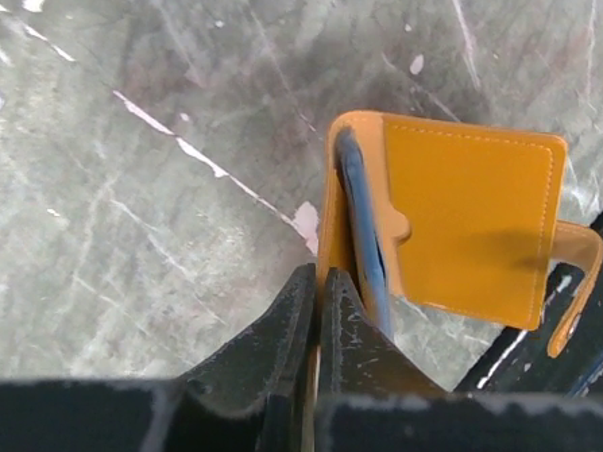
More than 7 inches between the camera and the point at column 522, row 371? yes
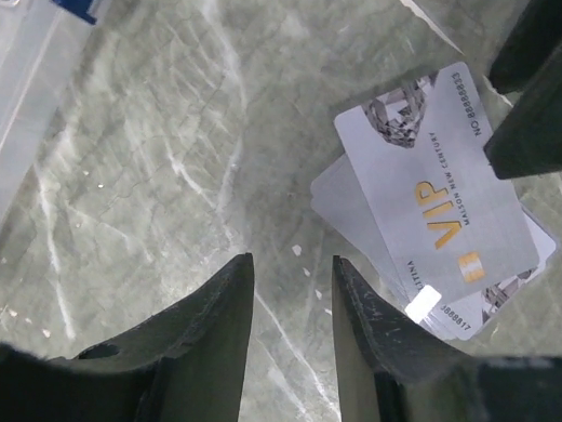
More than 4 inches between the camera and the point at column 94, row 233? yes
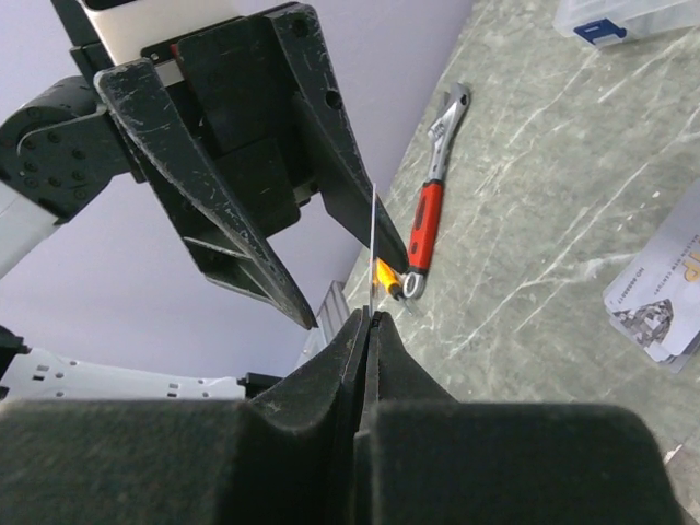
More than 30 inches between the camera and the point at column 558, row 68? no
